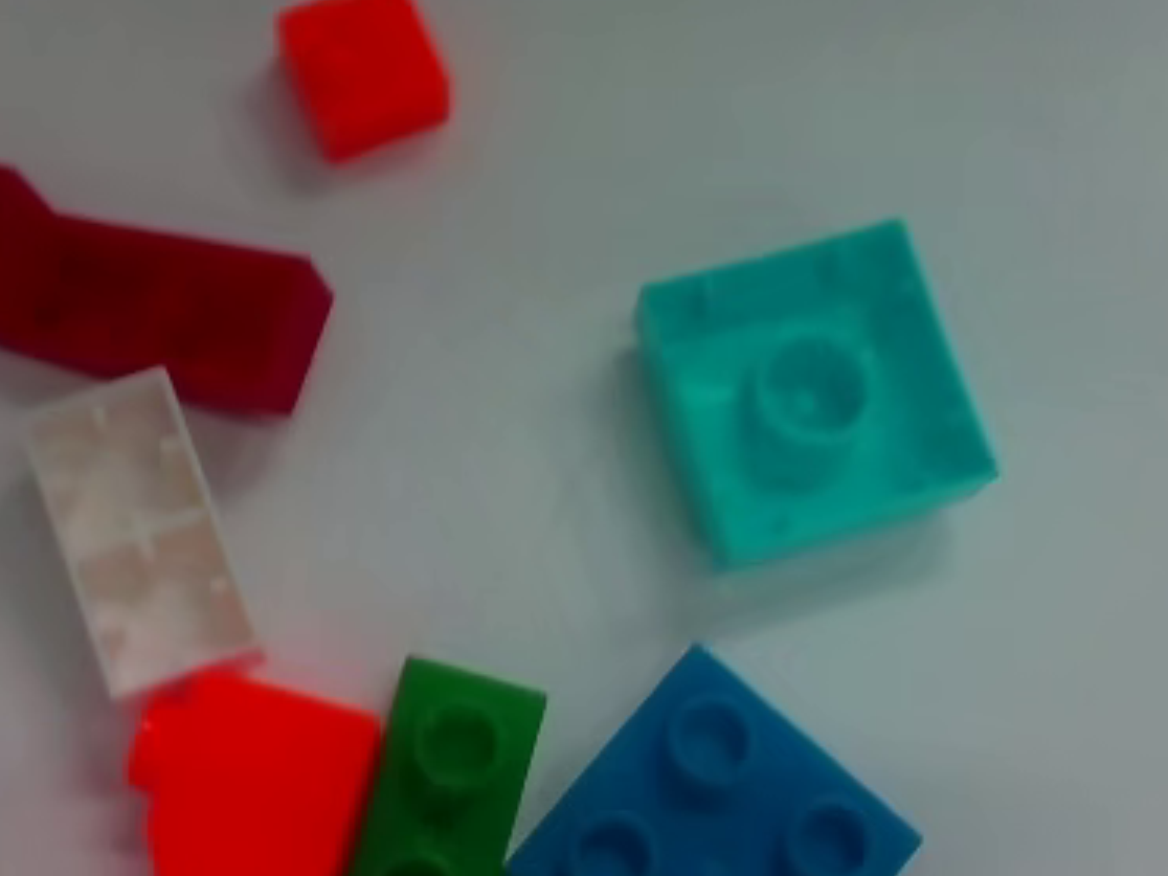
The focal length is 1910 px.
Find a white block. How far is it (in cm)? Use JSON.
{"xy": [146, 532], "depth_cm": 19.6}
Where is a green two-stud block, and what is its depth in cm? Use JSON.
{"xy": [431, 827], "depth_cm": 19.2}
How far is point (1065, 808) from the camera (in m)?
0.209
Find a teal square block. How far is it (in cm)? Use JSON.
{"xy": [817, 394], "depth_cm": 21.3}
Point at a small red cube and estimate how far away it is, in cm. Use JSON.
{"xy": [365, 67], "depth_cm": 21.7}
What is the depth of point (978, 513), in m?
0.218
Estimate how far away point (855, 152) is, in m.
0.230
